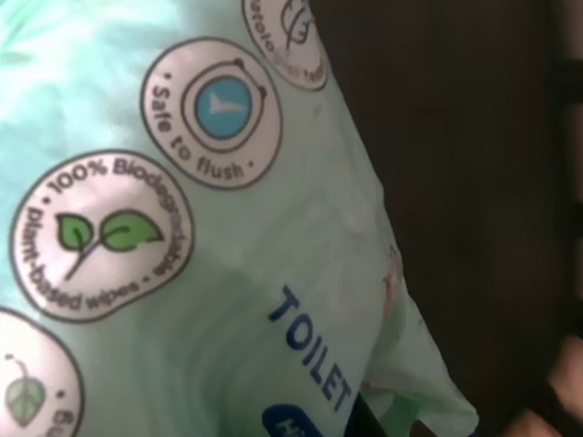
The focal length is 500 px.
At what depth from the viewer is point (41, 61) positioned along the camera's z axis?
0.081 m

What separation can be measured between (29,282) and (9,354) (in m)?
0.010

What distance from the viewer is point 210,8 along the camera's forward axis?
0.077 meters

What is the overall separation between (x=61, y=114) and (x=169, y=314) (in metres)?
0.036

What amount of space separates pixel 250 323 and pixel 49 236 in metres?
0.032

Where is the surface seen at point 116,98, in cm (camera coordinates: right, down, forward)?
(-2.7, -1.9, 7.5)

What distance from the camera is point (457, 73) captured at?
144 mm

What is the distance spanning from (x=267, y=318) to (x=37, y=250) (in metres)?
0.035

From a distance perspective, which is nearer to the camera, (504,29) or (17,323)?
(17,323)

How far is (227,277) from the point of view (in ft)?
0.244

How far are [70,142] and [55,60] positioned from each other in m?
0.018

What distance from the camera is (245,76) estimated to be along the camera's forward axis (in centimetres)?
7.8

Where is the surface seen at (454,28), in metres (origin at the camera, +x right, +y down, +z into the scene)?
(0.045, -0.053, 0.140)

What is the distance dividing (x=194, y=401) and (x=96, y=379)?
15 mm

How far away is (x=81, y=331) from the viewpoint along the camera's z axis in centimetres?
6.6

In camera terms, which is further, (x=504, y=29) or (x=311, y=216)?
(x=504, y=29)

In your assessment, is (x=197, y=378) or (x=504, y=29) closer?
(x=197, y=378)

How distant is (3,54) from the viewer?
8.9 centimetres

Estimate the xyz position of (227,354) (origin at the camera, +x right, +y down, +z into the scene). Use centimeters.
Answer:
(-1.0, 2.0, 7.4)

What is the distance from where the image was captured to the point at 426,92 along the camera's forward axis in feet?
0.469

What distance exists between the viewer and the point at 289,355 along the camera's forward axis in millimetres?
74
